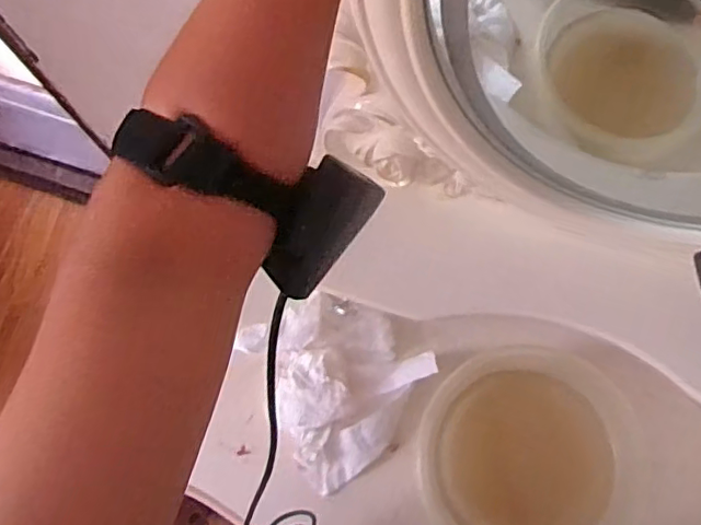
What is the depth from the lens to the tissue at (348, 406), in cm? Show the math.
Edge pixels: (326, 292), (326, 495)
Physical size across the view ≈ 25.1 cm
Size in the image = 495 − 292 = 203 px
Focal length ≈ 620 px
Distance = focal length × physical size / size in the image = 620 × 25.1 / 203 = 76.7 cm
